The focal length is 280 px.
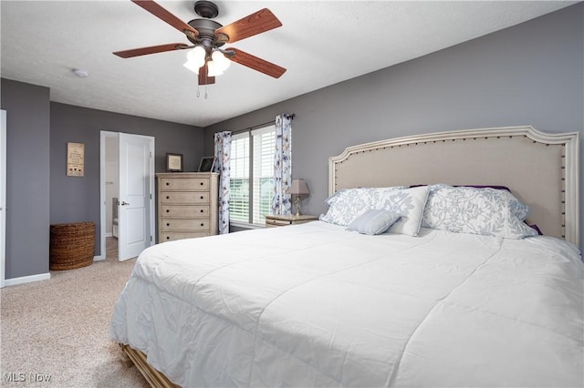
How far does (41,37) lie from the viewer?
2465mm

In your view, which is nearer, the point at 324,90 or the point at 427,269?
the point at 427,269

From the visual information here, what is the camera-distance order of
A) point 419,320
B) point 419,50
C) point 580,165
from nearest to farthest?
point 419,320 < point 580,165 < point 419,50

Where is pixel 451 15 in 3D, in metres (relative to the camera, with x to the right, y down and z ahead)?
(1.24, -1.39, 2.21)

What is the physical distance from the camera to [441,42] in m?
2.58

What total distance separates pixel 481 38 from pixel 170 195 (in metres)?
4.72

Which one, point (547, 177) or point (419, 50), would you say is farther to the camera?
point (419, 50)

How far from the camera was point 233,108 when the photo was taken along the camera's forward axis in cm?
462

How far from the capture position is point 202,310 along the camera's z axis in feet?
3.76

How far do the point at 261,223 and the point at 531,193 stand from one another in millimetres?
3491

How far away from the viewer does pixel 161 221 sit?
4.93 metres

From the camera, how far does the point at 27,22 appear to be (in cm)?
225

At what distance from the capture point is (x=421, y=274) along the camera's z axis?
3.79 feet

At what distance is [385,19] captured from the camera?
223cm

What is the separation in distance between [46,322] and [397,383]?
3037 millimetres

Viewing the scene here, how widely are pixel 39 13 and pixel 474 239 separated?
11.6ft

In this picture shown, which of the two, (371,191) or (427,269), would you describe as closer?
(427,269)

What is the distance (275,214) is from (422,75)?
2515 millimetres

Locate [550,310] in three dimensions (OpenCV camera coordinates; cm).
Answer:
(73, 33, 80)

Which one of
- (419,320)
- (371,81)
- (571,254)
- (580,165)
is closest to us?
(419,320)

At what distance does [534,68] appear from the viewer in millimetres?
2234

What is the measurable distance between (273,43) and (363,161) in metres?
1.55

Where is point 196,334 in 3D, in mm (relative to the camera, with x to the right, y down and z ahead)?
(-388, 573, 1148)
